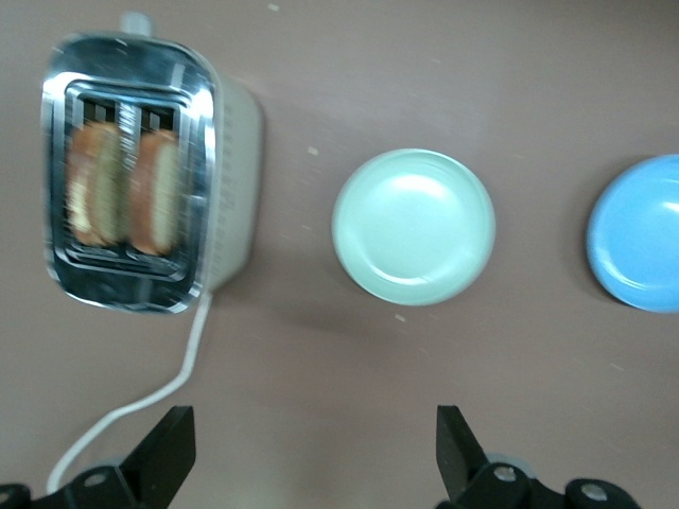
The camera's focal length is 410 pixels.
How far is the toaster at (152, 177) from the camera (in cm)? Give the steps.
True size ≈ 24.3 cm
Opposite edges: (152, 36), (152, 311)
Size in the image = 311 - 36 = 275 px
Distance = focal length · true size / size in the image = 410 · 24.3 / 275 = 36.2 cm
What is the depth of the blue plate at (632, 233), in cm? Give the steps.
True size ≈ 17.9 cm
Opposite edges: (633, 167), (633, 305)
Size in the image = 305 - 167 = 138 px
Distance = focal length · true size / size in the image = 410 · 17.9 / 138 = 53.2 cm
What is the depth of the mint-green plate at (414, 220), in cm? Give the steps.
True size ≈ 20.4 cm
Opposite edges: (332, 227), (493, 227)
Size in the image = 493 - 332 = 161 px
Distance = focal length · true size / size in the image = 410 · 20.4 / 161 = 52.0 cm
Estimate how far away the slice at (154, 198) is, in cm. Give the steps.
True size ≈ 10.1 cm
Opposite edges: (152, 253), (157, 132)
Size in the image = √((157 - 152)² + (253 - 132)²) = 121 px
Distance = focal length · true size / size in the image = 410 · 10.1 / 121 = 34.2 cm
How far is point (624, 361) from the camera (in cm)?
57.1
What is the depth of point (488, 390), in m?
0.587
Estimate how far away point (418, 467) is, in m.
0.615
